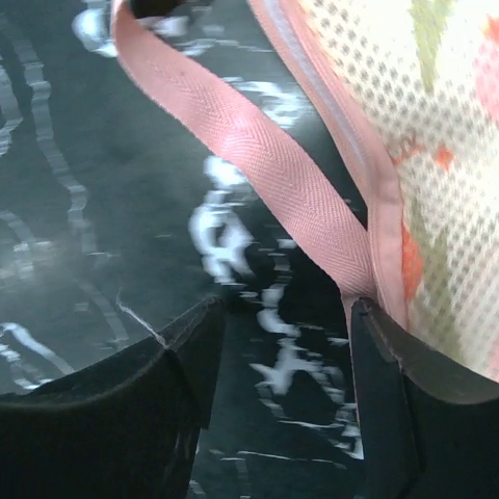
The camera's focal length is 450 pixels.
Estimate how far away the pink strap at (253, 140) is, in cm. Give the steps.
Real size ≈ 1.8 cm
Opposite edges: (232, 162), (273, 121)
Size in the image = √((273 − 232)² + (162 − 121)²) = 58 px
Distance = focal length × real size / size in the image = 450 × 1.8 / 58 = 14.0 cm
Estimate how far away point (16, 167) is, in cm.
14.8
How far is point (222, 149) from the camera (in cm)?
14.2
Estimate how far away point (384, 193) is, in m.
0.136
